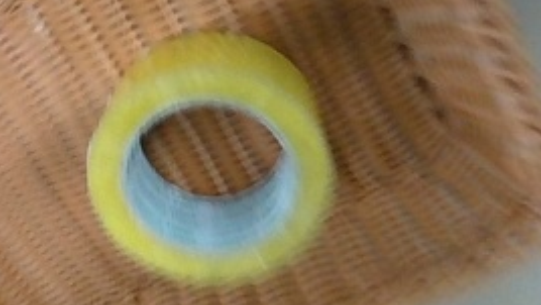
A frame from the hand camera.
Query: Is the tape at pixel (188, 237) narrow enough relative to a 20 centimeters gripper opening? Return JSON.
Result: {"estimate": true}
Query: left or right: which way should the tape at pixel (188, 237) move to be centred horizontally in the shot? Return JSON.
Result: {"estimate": "right"}
